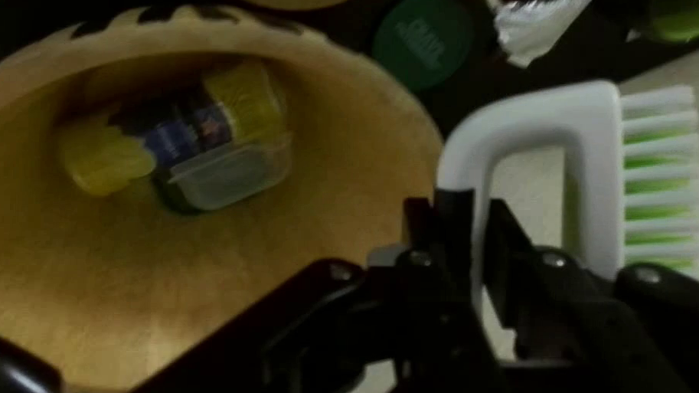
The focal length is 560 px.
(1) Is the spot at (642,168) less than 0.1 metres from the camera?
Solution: no
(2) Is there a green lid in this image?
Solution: yes
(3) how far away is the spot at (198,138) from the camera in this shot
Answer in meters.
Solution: approx. 0.399 metres
